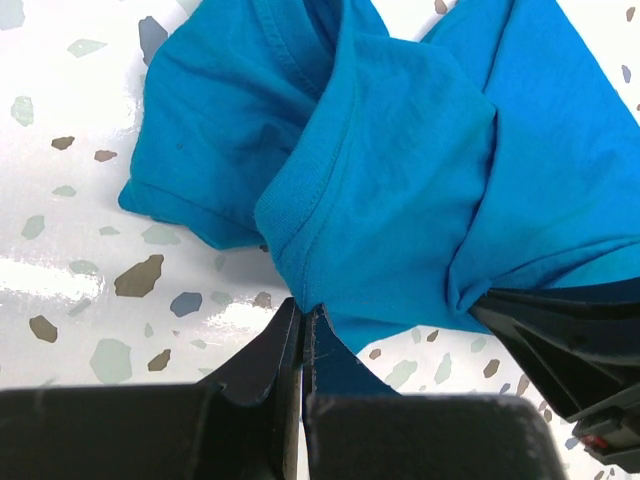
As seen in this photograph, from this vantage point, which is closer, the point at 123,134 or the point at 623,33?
the point at 123,134

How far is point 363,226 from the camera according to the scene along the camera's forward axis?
0.589ft

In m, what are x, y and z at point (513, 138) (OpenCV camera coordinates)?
(0.115, -0.065, 0.238)

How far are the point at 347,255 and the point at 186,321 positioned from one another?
0.089 metres

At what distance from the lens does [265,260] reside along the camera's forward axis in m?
0.208

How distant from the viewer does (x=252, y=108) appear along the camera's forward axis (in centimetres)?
18.6

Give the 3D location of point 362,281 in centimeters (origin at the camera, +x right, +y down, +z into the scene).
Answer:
(1.8, 1.9, 19.7)

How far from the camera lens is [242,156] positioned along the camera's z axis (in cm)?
18.7

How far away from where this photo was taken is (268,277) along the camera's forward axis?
8.27 inches

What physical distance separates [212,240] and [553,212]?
21.2 centimetres

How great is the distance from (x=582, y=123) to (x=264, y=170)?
0.752ft

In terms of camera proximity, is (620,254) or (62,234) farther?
(620,254)

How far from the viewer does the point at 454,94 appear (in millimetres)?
208

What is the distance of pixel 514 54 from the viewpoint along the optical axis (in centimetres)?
24.7

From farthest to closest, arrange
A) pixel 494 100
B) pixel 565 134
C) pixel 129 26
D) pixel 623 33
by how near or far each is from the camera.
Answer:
pixel 623 33 → pixel 565 134 → pixel 494 100 → pixel 129 26

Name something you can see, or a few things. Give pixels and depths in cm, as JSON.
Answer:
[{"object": "blue t-shirt", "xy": [400, 150], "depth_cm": 19.7}]

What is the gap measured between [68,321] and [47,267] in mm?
26

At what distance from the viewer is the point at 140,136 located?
17.2cm
